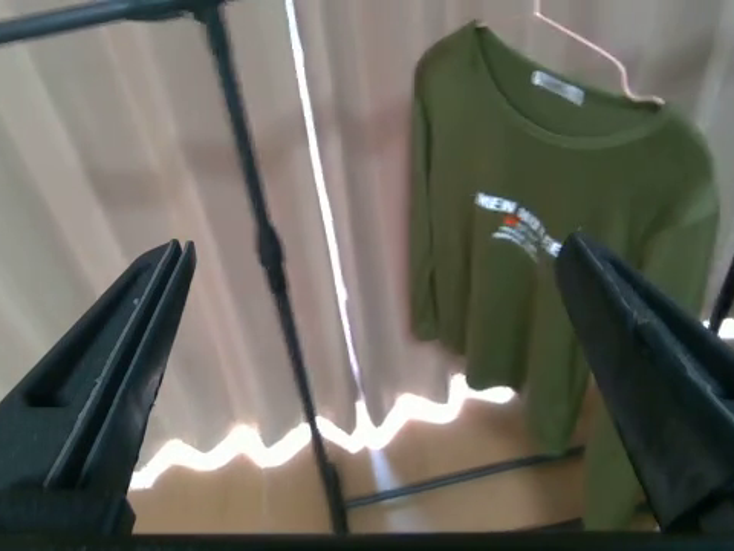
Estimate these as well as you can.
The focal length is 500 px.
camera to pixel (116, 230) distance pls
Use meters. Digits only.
0.811
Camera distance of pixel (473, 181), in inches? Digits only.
21.0
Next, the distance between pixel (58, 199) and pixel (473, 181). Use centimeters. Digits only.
64.3
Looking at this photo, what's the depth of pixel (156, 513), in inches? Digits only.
45.2
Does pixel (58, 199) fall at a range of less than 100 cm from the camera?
yes
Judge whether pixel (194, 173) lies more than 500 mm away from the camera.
yes
